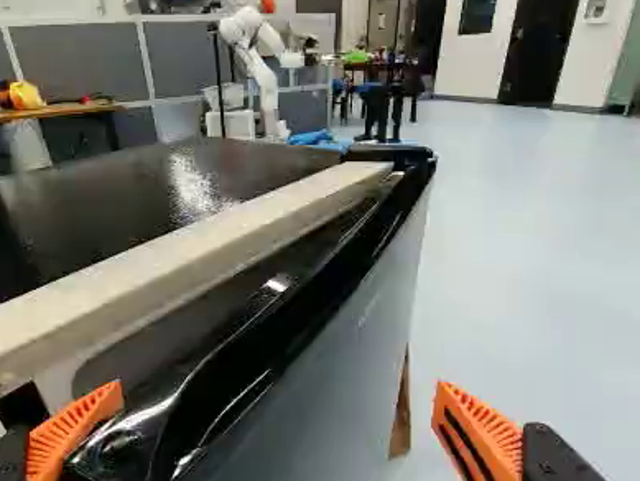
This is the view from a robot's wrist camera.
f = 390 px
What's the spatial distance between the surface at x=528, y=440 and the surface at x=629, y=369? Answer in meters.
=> 1.55 metres
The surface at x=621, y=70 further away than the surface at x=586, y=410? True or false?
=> True
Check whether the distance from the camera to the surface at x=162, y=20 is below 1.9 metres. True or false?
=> False
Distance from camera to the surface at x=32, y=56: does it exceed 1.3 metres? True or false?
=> True
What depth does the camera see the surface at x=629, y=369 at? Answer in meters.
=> 1.31 metres
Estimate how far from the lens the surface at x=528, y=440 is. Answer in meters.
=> 0.13 metres
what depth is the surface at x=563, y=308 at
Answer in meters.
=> 1.64 metres
